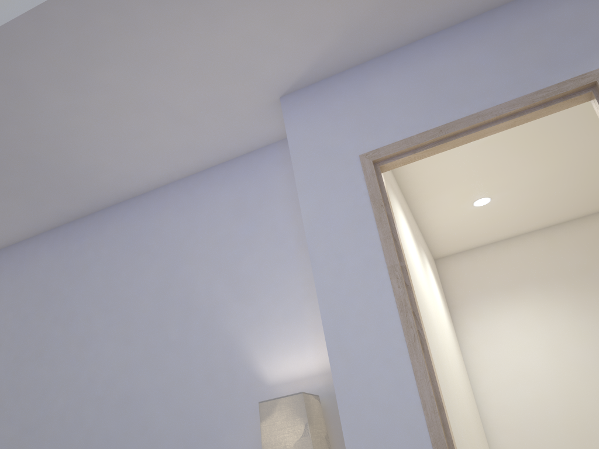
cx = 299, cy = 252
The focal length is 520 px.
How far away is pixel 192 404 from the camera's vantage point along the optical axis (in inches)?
94.6

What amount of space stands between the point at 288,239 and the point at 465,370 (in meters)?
2.39

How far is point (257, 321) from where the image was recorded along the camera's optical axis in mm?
2413

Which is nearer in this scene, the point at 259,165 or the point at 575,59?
the point at 575,59

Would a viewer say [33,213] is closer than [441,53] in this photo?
No

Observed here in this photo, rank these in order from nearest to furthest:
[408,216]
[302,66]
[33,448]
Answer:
[302,66] < [33,448] < [408,216]

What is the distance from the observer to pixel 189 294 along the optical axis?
2606 mm

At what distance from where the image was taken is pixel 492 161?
327cm

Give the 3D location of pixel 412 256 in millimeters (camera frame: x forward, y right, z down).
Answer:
(2735, 595, 24)

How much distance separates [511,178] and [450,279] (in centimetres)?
135

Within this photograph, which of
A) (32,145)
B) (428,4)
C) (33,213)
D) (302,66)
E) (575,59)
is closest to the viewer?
(575,59)

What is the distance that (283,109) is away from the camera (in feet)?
7.77

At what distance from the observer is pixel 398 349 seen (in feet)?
6.00

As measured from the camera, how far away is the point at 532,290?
4.35 m

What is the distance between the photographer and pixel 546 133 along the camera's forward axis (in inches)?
121

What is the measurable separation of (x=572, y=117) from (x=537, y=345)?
2006mm

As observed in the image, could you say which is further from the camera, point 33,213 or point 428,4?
point 33,213

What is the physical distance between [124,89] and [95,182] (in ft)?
2.45

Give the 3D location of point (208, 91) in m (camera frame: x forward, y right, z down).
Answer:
(2.29, -0.40, -0.71)

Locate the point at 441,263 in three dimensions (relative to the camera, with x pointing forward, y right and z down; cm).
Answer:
(471, 129, 10)

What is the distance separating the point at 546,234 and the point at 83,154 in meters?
3.72

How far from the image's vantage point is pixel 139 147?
256 centimetres

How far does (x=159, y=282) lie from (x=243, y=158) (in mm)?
786
